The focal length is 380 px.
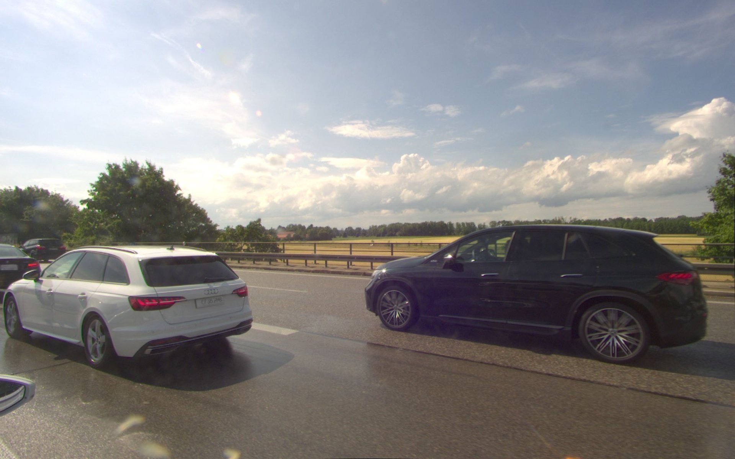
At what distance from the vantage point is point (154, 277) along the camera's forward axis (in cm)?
442

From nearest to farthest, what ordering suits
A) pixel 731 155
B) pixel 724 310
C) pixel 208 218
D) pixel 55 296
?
pixel 724 310
pixel 55 296
pixel 731 155
pixel 208 218

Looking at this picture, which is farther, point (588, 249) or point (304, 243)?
point (304, 243)

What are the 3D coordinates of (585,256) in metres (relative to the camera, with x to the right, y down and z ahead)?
(2.78, 0.25, 4.80)

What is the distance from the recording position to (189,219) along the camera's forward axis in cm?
3846

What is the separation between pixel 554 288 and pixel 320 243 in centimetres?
1565

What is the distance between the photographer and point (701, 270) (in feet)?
13.6

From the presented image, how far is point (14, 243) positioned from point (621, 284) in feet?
212

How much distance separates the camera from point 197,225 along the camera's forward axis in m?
39.7

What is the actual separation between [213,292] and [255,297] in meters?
0.85

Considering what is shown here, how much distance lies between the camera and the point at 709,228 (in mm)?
18292

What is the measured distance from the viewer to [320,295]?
10151mm

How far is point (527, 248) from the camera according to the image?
216 inches

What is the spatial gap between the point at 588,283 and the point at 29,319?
7.76m

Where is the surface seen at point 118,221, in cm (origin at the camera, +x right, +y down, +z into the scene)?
(-2571, -150, 3882)

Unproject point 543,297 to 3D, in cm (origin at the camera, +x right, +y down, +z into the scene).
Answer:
(230, 77, 492)

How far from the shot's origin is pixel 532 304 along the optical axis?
5.03m

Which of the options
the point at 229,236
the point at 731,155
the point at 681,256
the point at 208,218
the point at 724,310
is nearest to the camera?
the point at 724,310

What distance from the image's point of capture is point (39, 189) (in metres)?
53.2

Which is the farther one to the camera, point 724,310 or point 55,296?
point 55,296

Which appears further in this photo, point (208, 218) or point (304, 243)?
point (208, 218)

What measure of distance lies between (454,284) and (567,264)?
1.51 meters

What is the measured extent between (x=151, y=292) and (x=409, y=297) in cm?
361
